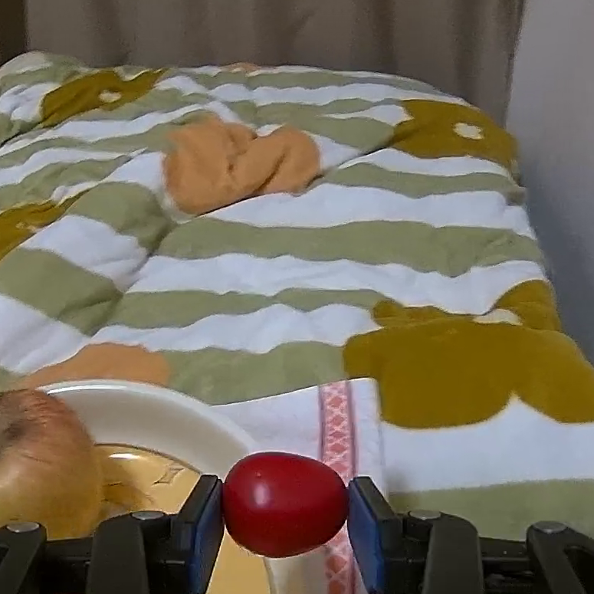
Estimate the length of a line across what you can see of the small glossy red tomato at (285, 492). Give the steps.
Actual size ≈ 2.6 cm
Opposite edges: (285, 453), (285, 557)
Size in pixels = 557 − 453 = 104 px
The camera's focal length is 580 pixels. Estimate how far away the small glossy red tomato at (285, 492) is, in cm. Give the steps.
Depth = focal length × actual size / size in pixels = 580 × 2.6 / 104 = 14.5 cm
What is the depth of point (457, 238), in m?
0.658
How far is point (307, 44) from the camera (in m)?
1.154
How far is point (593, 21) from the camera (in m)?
0.671
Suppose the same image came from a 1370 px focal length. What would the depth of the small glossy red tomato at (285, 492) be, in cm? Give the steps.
Depth = focal length × actual size / size in pixels = 1370 × 2.6 / 104 = 34.2 cm
